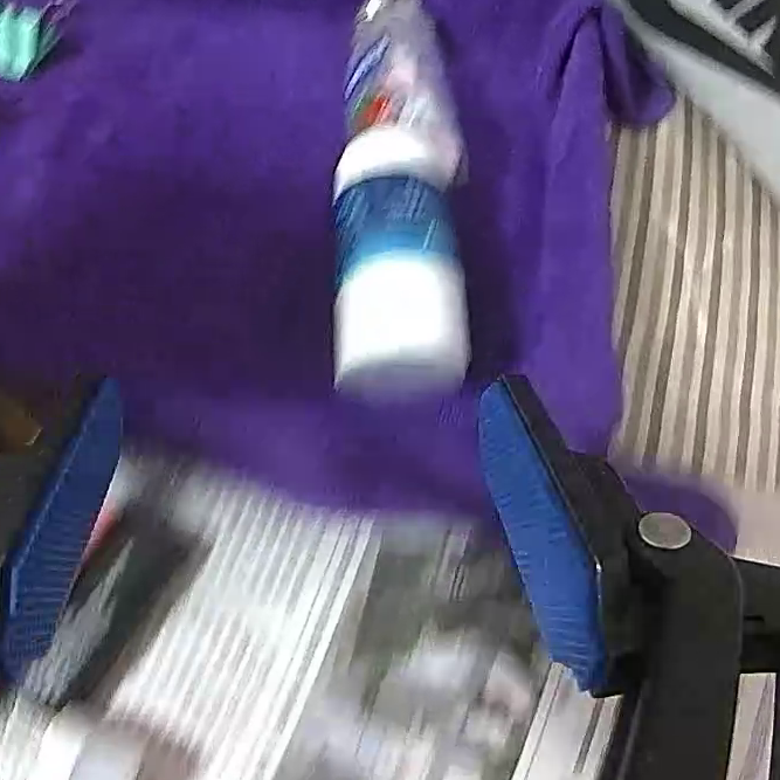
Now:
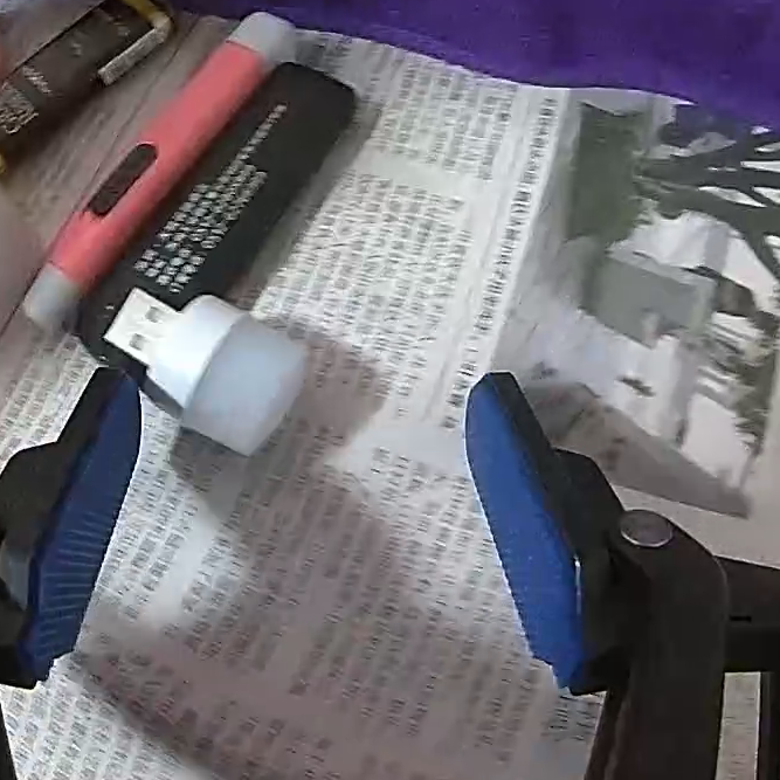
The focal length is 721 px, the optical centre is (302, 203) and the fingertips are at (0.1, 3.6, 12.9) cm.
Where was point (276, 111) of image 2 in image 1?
[127, 545]
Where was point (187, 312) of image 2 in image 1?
[61, 713]
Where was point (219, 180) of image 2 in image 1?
[84, 603]
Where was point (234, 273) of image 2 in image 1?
[95, 681]
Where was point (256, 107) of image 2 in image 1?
[112, 541]
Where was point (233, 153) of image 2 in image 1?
[94, 581]
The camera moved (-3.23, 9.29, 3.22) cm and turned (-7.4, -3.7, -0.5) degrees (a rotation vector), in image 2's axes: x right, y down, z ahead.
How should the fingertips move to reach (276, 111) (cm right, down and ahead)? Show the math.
Match in image 1: (127, 545)
Lens distortion: too large to triangulate
Estimated depth ≈ 15.5 cm
Right of the camera = (x - centre x) · depth / focal length = (276 - 302) · 15.5 / 721 = -0.6 cm
Down from the camera = (y - centre y) · depth / focal length = (111 - 203) · 15.5 / 721 = -2.0 cm
From the fingertips = (right, down, depth) - fingertips = (-0.6, -2.0, 15.5) - (0.1, 3.6, 12.9) = (-0.7, -5.6, 2.6) cm
Would closing now pinch that exact spot? no
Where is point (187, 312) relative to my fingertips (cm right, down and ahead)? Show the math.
Match in image 1: (61, 713)
Lens distortion: too large to triangulate
Estimated depth ≈ 12.6 cm
Right of the camera = (x - centre x) · depth / focal length = (187 - 302) · 12.6 / 721 = -2.0 cm
Down from the camera = (y - centre y) · depth / focal length = (312 - 203) · 12.6 / 721 = 1.9 cm
From the fingertips = (right, down, depth) - fingertips = (-2.0, 1.9, 12.6) - (0.1, 3.6, 12.9) = (-2.1, -1.7, -0.3) cm
Would closing now pinch that exact spot? maybe
